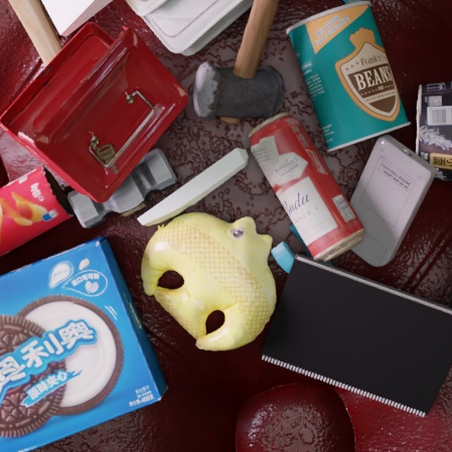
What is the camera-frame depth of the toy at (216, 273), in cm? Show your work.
Opposite edges: (208, 213), (208, 351)
Physical span across the view ≈ 15.7 cm
Span in pixels = 351 − 213 = 138 px
Focal length ≈ 920 px
Distance from the camera = focal length × physical span / span in pixels = 920 × 15.7 / 138 = 104.7 cm
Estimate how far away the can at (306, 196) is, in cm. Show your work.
Opposite edges: (265, 120), (345, 252)
Physical span across the view ≈ 17.5 cm
Span in pixels = √((345 − 265)² + (252 − 120)²) = 154 px
Distance from the camera = focal length × physical span / span in pixels = 920 × 17.5 / 154 = 104.5 cm
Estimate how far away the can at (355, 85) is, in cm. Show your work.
Opposite edges: (324, 11), (368, 139)
Physical span across the view ≈ 15.2 cm
Span in pixels = √((368 − 324)² + (139 − 11)²) = 135 px
Distance from the camera = focal length × physical span / span in pixels = 920 × 15.2 / 135 = 103.6 cm
